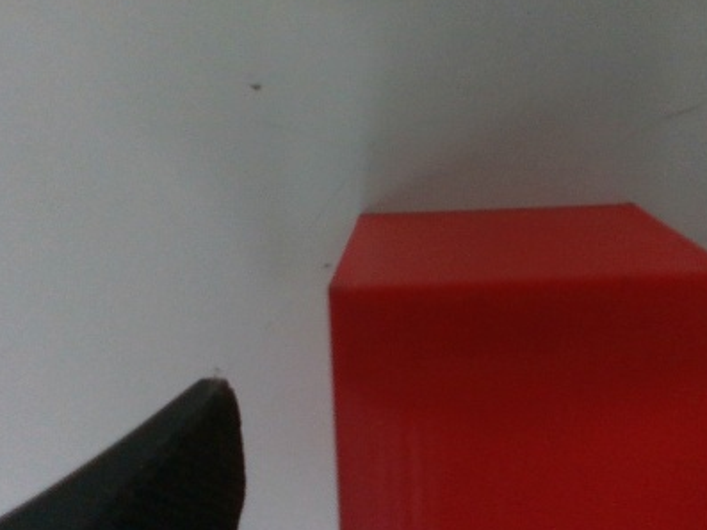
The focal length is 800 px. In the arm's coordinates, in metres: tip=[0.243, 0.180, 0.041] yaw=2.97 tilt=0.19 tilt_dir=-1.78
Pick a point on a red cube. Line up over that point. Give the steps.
Red cube: at (535, 381)
Spot straight below the gripper: (486, 447)
Error right in the picture ≈ 0.005 m
Error up in the picture ≈ 0.016 m
Picture right, in the arm's axes = (cos(yaw), sin(yaw)) = (cos(2.97), sin(2.97)) = (-0.985, 0.171)
Picture up, in the arm's axes = (-sin(yaw), cos(yaw)) = (-0.171, -0.985)
Move = error right × picture right + error up × picture up = 0.005 × (-0.985, 0.171) + 0.016 × (-0.171, -0.985) = (-0.008, -0.015) m
Target = tip + move = (0.243, 0.180) + (-0.008, -0.015) = (0.235, 0.165) m
Length of the move = √((-0.008)² + (-0.015)²) = 0.017 m
Lined up already (within 0.02 m)? 0.017 < 0.02, so yes
